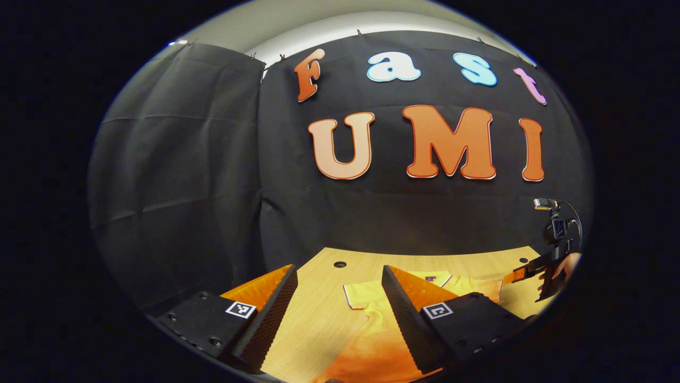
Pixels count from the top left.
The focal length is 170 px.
Give the 3D distance separating the worktop at pixel (318, 318) and the collar at pixel (433, 277). (in inches) Round it.
=> 16 inches
the depth at the worktop at pixel (318, 318) (inches)? Round it.
=> 14 inches
how far apart the spot at (332, 282) and the spot at (377, 123)
(in inches) Round it.
=> 28 inches
From this vantage point, how far off is the spot at (377, 123) (inches)? Round it.
=> 25 inches
What distance is the collar at pixel (433, 277) from the camera at (inches)? Round it.
=> 19 inches
I'd like to know which is nearer the camera: the spot at (280, 97) or the spot at (332, 282).
=> the spot at (332, 282)
